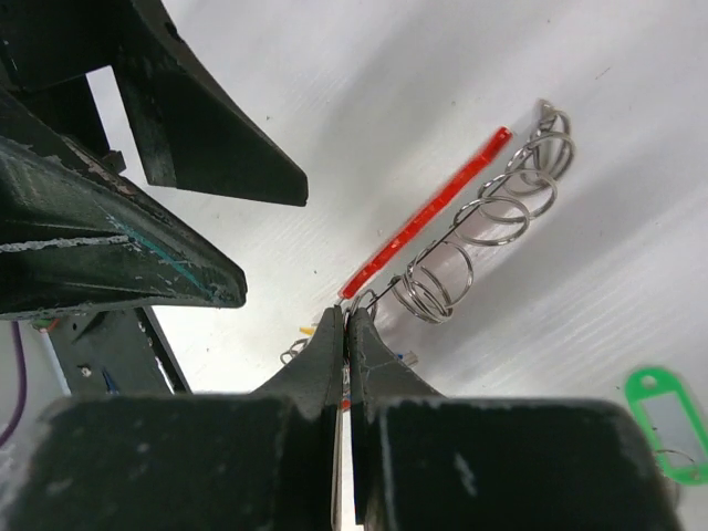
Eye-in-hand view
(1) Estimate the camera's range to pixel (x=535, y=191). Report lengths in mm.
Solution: Depth: 212 millimetres.
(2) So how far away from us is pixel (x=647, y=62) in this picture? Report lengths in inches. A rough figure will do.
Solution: 8 inches, roughly.
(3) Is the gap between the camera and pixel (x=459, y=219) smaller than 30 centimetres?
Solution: yep
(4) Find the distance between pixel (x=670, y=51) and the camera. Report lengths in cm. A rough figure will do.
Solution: I'd say 19 centimetres.
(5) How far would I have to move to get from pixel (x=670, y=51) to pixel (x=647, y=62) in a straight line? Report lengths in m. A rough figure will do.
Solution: About 0.01 metres apart.
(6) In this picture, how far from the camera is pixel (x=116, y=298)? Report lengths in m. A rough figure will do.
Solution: I'd say 0.13 metres.
